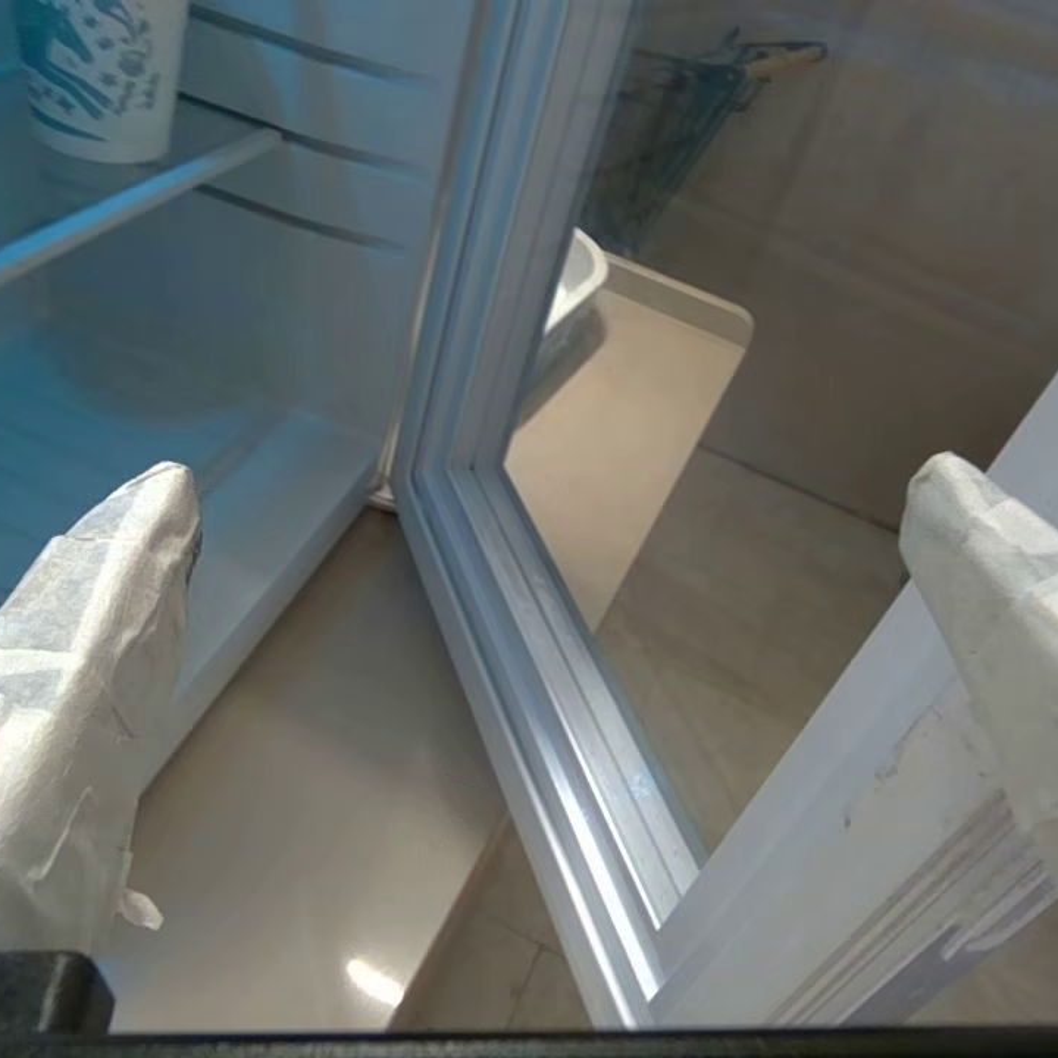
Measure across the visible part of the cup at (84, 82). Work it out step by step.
Physical size ≈ 5.5 cm
Edge pixels: (27, 82), (178, 82)
Size in pixels = 178 - 27 = 151 px
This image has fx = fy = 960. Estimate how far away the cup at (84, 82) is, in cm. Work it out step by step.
Depth = focal length * physical size / size in pixels = 960 * 5.5 / 151 = 35.0 cm
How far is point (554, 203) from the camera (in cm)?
43.3
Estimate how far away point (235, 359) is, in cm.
52.5
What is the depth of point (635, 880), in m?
0.388
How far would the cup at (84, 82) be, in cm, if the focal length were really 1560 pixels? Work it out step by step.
Depth = focal length * physical size / size in pixels = 1560 * 5.5 / 151 = 56.8 cm
